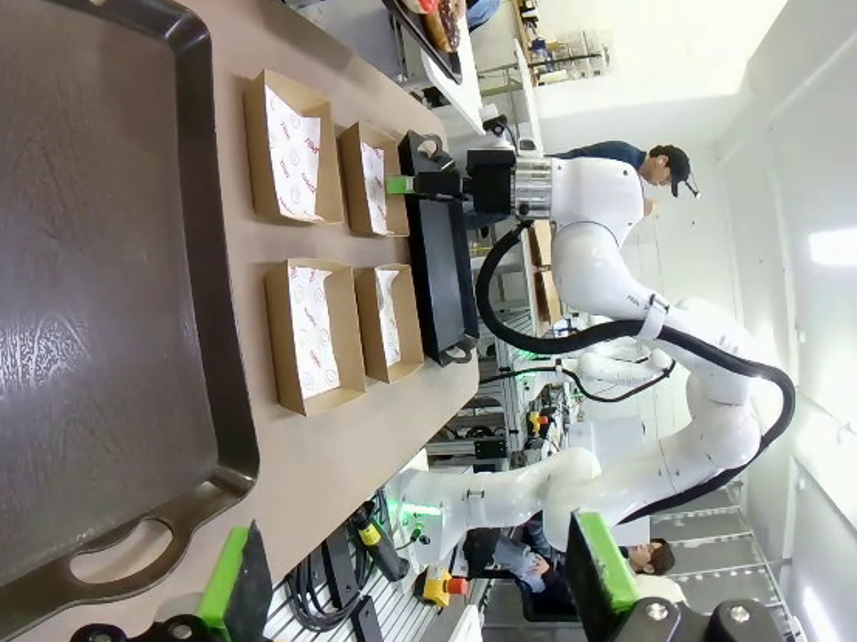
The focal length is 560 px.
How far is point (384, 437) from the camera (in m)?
0.713
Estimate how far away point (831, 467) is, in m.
2.679
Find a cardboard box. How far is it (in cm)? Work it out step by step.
Location: (341, 302)
Edge pixels: (306, 258), (324, 410)
Size in the image = √((324 − 306)² + (410 − 258)²) = 153 px
True size ≈ 15.5 cm
Depth = focal length × true size ÷ size in the image = 560 × 15.5 ÷ 153 = 56.7 cm
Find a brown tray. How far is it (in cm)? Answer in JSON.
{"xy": [98, 409], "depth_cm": 30.0}
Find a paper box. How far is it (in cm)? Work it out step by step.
Location: (385, 348)
Edge pixels: (381, 267), (397, 379)
Size in the image = √((397 − 381)² + (379 − 267)²) = 113 px
True size ≈ 14.9 cm
Depth = focal length × true size ÷ size in the image = 560 × 14.9 ÷ 113 = 73.8 cm
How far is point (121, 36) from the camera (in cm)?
31.9
